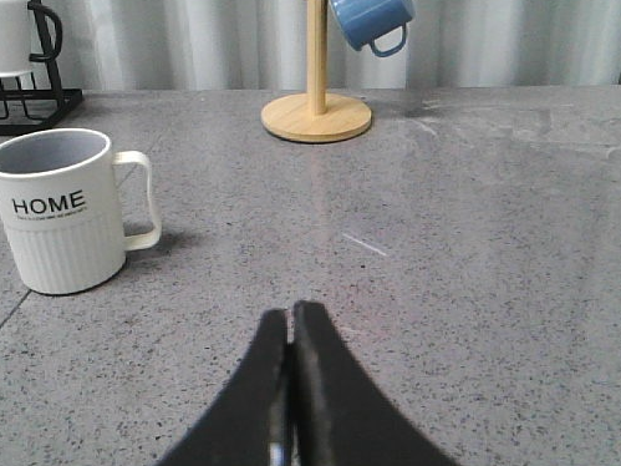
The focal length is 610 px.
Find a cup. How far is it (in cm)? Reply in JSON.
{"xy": [49, 176], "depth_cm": 38.7}
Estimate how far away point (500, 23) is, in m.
0.784
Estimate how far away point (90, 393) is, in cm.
34.8
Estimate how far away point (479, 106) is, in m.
0.724
